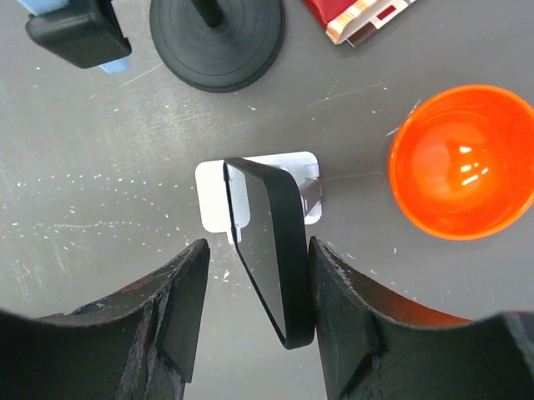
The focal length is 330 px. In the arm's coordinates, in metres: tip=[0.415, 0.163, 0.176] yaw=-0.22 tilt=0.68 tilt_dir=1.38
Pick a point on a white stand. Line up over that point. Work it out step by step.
White stand: pixel (301, 164)
Spot straight below the gripper: (258, 246)
Gap right in the picture ≈ 0.033 m
Gap up in the picture ≈ 0.026 m
Picture right, in the arm's axes = (cos(yaw), sin(yaw)) = (cos(-0.22), sin(-0.22)) = (0.976, -0.218)
Picture up, in the arm's axes = (-sin(yaw), cos(yaw)) = (0.218, 0.976)
Move = gap right × picture right + gap up × picture up = 0.033 × (0.976, -0.218) + 0.026 × (0.218, 0.976) = (0.038, 0.018) m
New position = tip + move = (0.415, 0.163) + (0.038, 0.018) = (0.453, 0.181) m
Distance to move = √(0.038² + 0.018²) = 0.042 m
Lined up before moving (within 0.02 m)? 0.042 ≥ 0.02, so no
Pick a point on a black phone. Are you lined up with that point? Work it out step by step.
Black phone: pixel (262, 192)
Spot straight below the gripper: (258, 246)
Gap right in the picture ≈ 0.001 m
Gap up in the picture ≈ 0.027 m
Picture right, in the arm's axes = (cos(yaw), sin(yaw)) = (cos(-0.22), sin(-0.22)) = (0.976, -0.218)
Picture up, in the arm's axes = (-sin(yaw), cos(yaw)) = (0.218, 0.976)
Move = gap right × picture right + gap up × picture up = 0.001 × (0.976, -0.218) + 0.027 × (0.218, 0.976) = (0.007, 0.026) m
New position = tip + move = (0.415, 0.163) + (0.007, 0.026) = (0.422, 0.189) m
Distance to move = √(0.007² + 0.026²) = 0.027 m
Lined up (within 0.02 m)? 0.027 ≥ 0.02, so no
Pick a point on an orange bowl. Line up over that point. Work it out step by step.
Orange bowl: pixel (462, 153)
Spot straight below the gripper: (258, 246)
Gap right in the picture ≈ 0.158 m
Gap up in the picture ≈ 0.038 m
Picture right, in the arm's axes = (cos(yaw), sin(yaw)) = (cos(-0.22), sin(-0.22)) = (0.976, -0.218)
Picture up, in the arm's axes = (-sin(yaw), cos(yaw)) = (0.218, 0.976)
Move = gap right × picture right + gap up × picture up = 0.158 × (0.976, -0.218) + 0.038 × (0.218, 0.976) = (0.162, 0.003) m
New position = tip + move = (0.415, 0.163) + (0.162, 0.003) = (0.577, 0.166) m
Distance to move = √(0.162² + 0.003²) = 0.162 m
Lined up before moving (within 0.02 m)? 0.162 ≥ 0.02, so no
